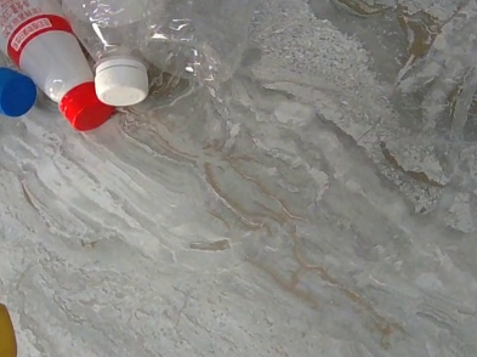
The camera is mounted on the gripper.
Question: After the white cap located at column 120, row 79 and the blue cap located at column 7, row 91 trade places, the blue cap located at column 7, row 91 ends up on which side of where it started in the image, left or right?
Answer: right

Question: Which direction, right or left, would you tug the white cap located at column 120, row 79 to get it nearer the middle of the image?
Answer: right

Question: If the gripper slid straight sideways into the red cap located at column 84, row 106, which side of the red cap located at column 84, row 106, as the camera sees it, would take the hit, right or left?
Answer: right

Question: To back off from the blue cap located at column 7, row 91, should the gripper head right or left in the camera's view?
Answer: right

